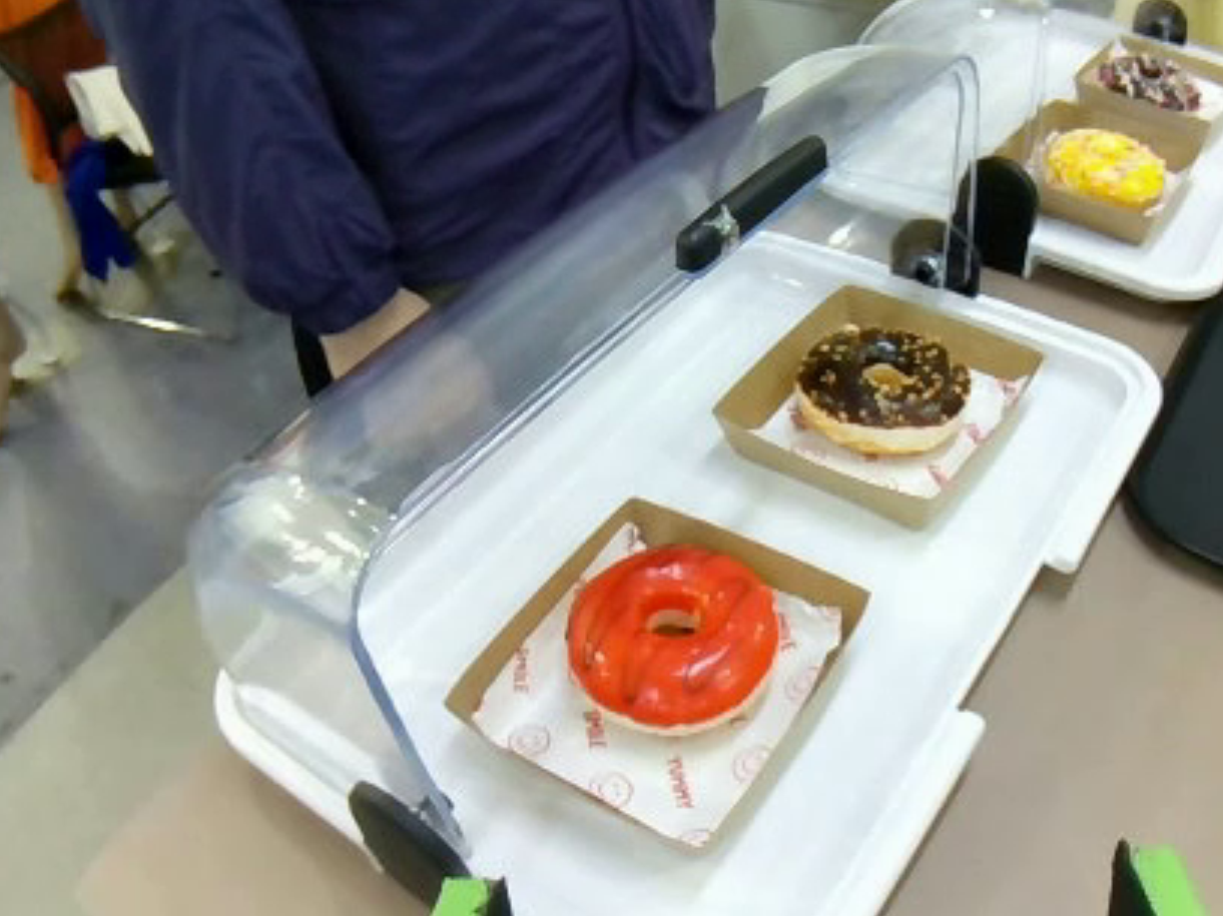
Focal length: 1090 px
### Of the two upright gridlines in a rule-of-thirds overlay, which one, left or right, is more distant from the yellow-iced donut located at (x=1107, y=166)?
Left.

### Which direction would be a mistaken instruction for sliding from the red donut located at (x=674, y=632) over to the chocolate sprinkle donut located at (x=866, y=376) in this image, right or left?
Left.

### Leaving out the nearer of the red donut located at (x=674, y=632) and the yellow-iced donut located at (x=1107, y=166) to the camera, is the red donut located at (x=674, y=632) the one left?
No.

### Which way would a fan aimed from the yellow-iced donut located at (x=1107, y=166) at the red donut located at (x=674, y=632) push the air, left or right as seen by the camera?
Left.

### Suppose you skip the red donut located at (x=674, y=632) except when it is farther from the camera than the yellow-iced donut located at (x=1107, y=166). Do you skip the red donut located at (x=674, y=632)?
Yes.

